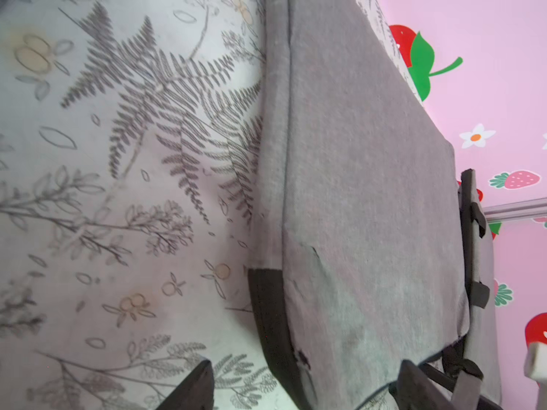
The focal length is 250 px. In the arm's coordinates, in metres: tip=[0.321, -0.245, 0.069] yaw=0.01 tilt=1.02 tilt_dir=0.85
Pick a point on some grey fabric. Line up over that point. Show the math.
Grey fabric: pixel (370, 237)
Spot straight below the gripper: (262, 354)
Gap right in the image ≈ 0.086 m
Gap up in the image ≈ 0.062 m
Image right, in the arm's axes = (cos(yaw), sin(yaw)) = (cos(0.01), sin(0.01)) = (1.000, 0.010)
Image up, in the arm's axes = (-sin(yaw), cos(yaw)) = (-0.010, 1.000)
Move = gap right × image right + gap up × image up = 0.086 × (1.000, 0.010) + 0.062 × (-0.010, 1.000) = (0.085, 0.063) m
Target = tip + move = (0.321, -0.245) + (0.085, 0.063) = (0.406, -0.182) m
Length of the move = √(0.085² + 0.063²) = 0.106 m
Already lined up (within 0.02 m)? 0.106 ≥ 0.02, so no
